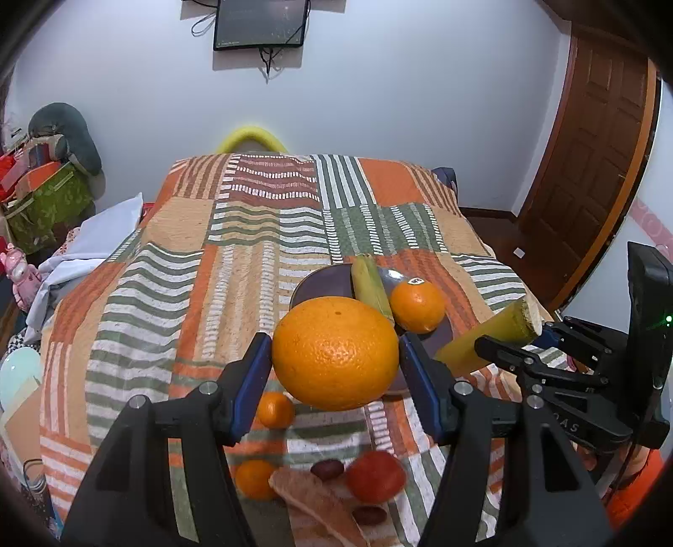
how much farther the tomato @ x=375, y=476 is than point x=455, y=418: 8.2 centimetres
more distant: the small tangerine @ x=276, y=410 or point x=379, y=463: the small tangerine @ x=276, y=410
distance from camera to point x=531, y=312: 14.2 centimetres
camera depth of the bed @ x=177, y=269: 30.9 centimetres
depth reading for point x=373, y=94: 108.2 centimetres
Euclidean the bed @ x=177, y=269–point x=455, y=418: 35.9 centimetres
